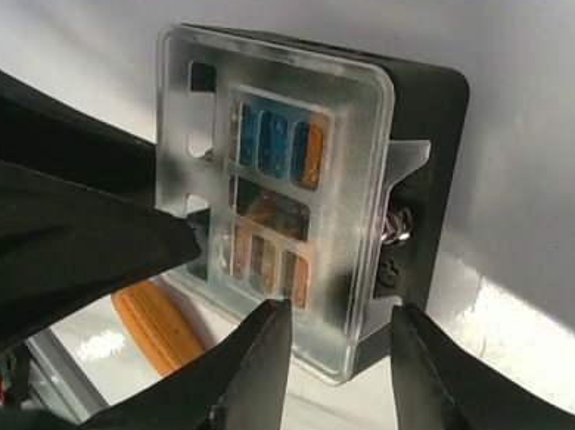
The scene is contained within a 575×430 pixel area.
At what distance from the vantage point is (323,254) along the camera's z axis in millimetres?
152

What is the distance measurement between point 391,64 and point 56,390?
37.1cm

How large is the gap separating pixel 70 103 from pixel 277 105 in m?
0.199

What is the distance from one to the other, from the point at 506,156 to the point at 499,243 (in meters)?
0.024

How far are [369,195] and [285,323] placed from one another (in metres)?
0.036

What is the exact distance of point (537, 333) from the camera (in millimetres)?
148

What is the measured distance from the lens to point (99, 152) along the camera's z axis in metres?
0.201

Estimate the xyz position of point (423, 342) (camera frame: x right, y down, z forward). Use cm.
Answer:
(2.6, 2.4, 10.6)

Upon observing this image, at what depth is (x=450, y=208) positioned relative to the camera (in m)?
0.162

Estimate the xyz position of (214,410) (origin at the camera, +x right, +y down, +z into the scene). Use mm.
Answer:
(-10, 26, 77)

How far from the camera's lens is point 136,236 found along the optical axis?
167mm

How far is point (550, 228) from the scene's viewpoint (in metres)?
0.141

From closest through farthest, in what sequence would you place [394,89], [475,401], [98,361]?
[475,401] → [394,89] → [98,361]

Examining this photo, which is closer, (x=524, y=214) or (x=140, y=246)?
(x=524, y=214)

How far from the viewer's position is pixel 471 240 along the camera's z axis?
0.159 meters

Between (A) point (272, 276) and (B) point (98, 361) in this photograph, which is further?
(B) point (98, 361)

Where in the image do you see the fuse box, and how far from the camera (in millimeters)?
[302,137], 151 millimeters

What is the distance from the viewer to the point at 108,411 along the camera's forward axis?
0.078 meters
